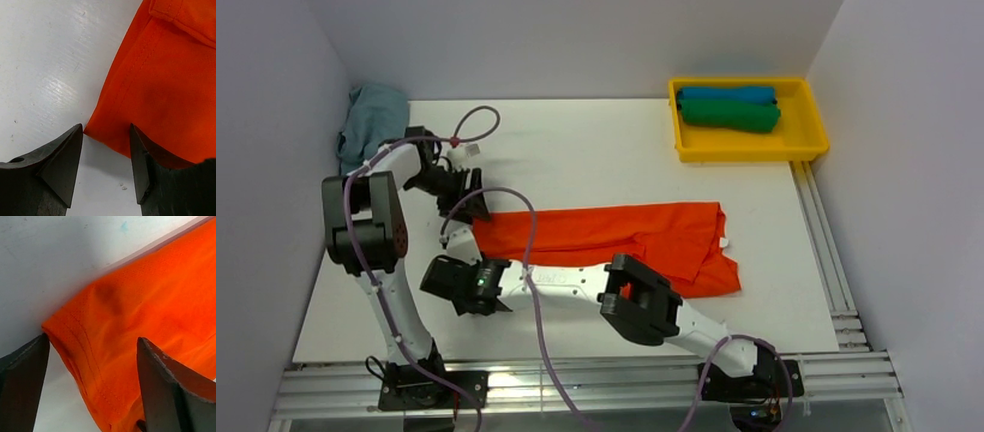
<question>quick check: the t-shirt seen at 186,284 left or right of the tool tip</question>
<answer>It's right for the t-shirt seen at 186,284.</answer>
<question>what's the forward distance to the t-shirt seen at 186,284 from the fingertips along the approach axis</question>
<answer>Around 5.5cm to go.</answer>
